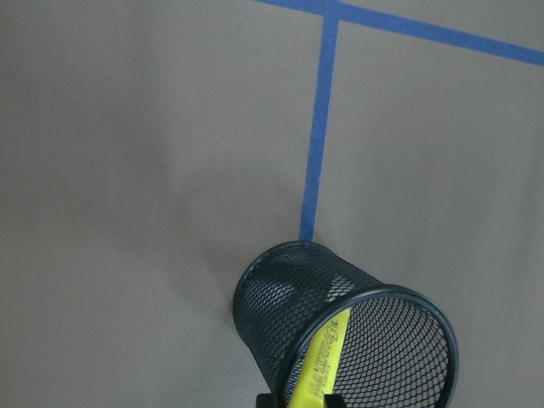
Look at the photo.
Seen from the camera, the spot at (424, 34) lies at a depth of 26.0 centimeters.
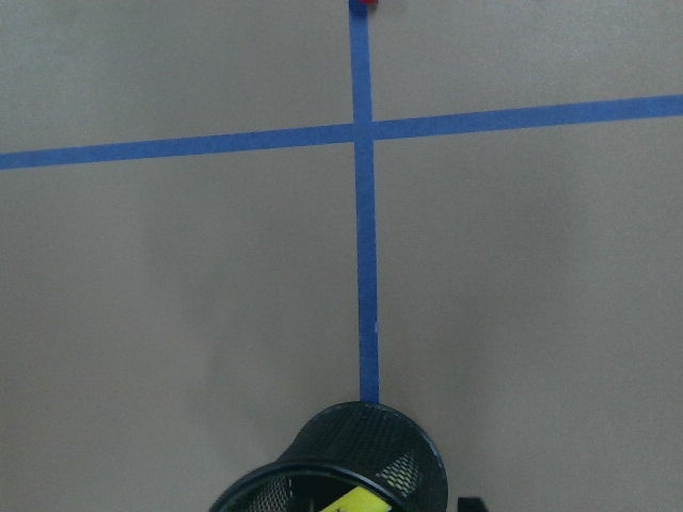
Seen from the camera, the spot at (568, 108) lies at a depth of 24.1 centimeters.
